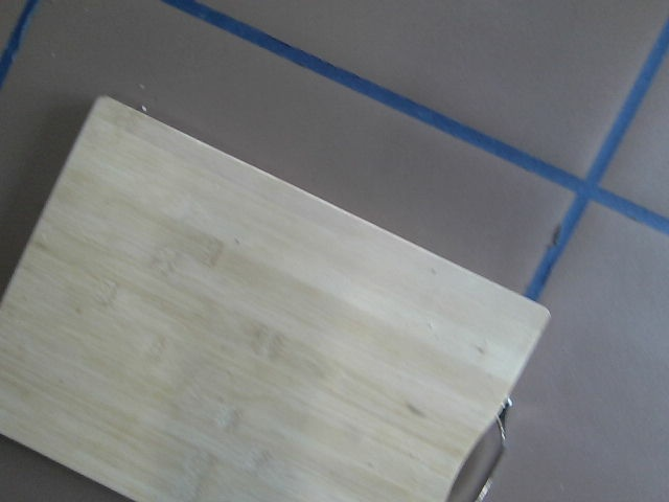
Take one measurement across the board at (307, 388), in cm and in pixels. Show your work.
True span ≈ 33.1 cm
Endpoints: (24, 251), (461, 462)
Span in pixels = √((461 − 24)² + (462 − 251)²) = 485 px
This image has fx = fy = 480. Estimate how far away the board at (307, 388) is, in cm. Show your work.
Distance = focal length × true span / span in pixels = 480 × 33.1 / 485 = 32.8 cm
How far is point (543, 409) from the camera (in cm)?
33.4
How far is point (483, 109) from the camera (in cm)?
33.3
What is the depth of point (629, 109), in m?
0.331
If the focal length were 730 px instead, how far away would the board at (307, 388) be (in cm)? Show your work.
Distance = focal length × true span / span in pixels = 730 × 33.1 / 485 = 49.8 cm
